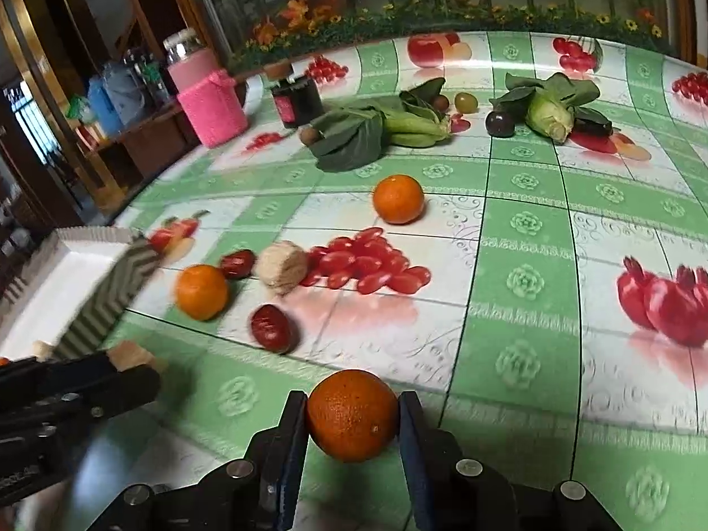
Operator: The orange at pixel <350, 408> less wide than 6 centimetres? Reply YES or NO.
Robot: YES
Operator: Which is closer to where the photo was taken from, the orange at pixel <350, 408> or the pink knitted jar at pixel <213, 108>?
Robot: That would be the orange.
